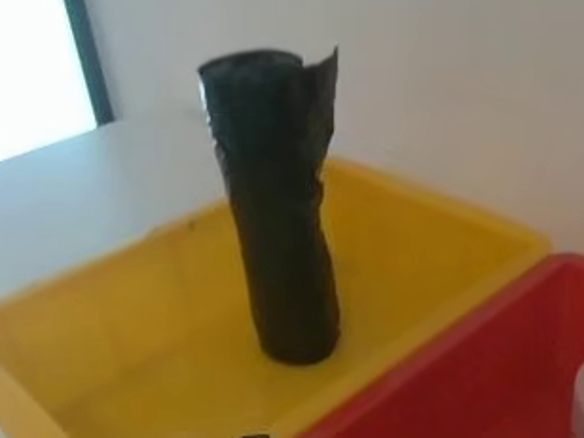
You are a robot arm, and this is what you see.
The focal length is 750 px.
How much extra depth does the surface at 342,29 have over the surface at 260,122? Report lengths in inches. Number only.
7.6
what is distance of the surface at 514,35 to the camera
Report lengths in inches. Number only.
16.3
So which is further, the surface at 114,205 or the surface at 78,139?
surface at 78,139
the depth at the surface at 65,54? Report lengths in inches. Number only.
34.8
